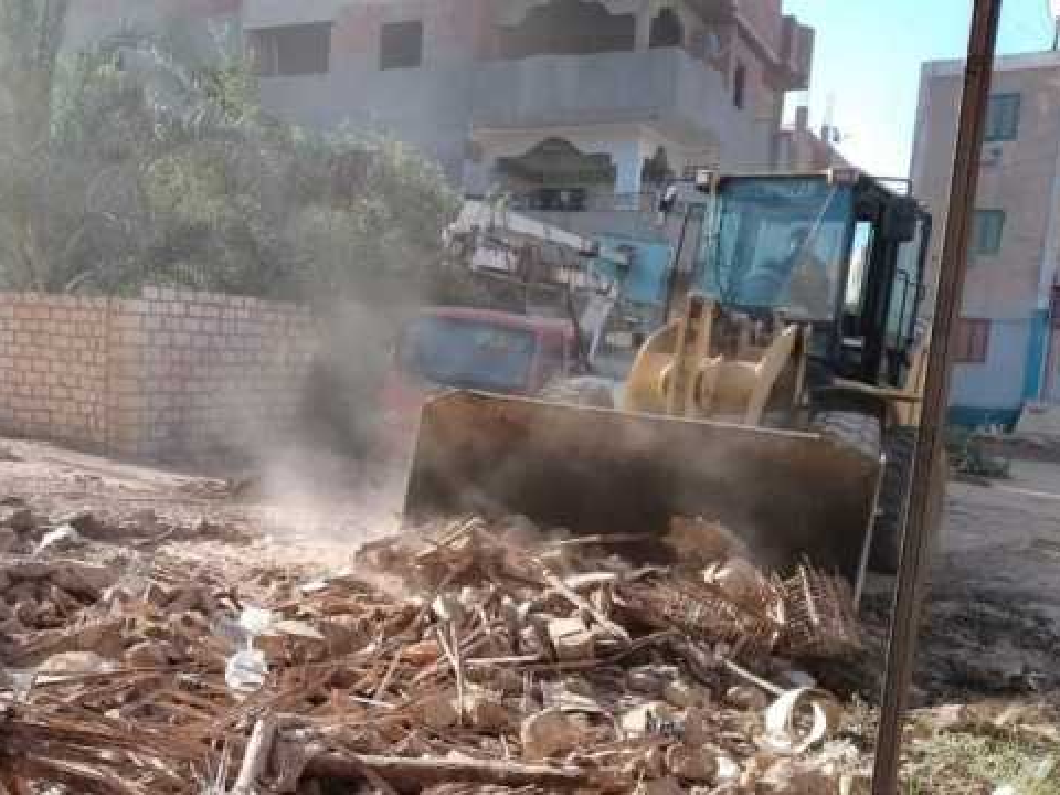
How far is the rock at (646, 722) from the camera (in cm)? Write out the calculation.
Endpoints: (618, 723), (671, 717)
True size ≈ 19.5 cm
Size in pixels = √((671 − 618)² + (723 − 717)²) = 53 px
Focal length ≈ 1030 px
Depth = focal length × true size / size in pixels = 1030 × 19.5 / 53 = 379.0 cm
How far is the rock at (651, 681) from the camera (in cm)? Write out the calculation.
Endpoints: (625, 680), (670, 680)
True size ≈ 18.9 cm
Size in pixels = 670 − 625 = 45 px
Depth = focal length × true size / size in pixels = 1030 × 18.9 / 45 = 432.6 cm
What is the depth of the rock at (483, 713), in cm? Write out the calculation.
Endpoints: (461, 712), (511, 712)
True size ≈ 17.4 cm
Size in pixels = 511 − 461 = 50 px
Depth = focal length × true size / size in pixels = 1030 × 17.4 / 50 = 358.4 cm
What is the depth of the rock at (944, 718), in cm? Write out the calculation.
Endpoints: (910, 718), (969, 707)
True size ≈ 23.8 cm
Size in pixels = √((969 − 910)² + (718 − 707)²) = 60 px
Depth = focal length × true size / size in pixels = 1030 × 23.8 / 60 = 408.6 cm
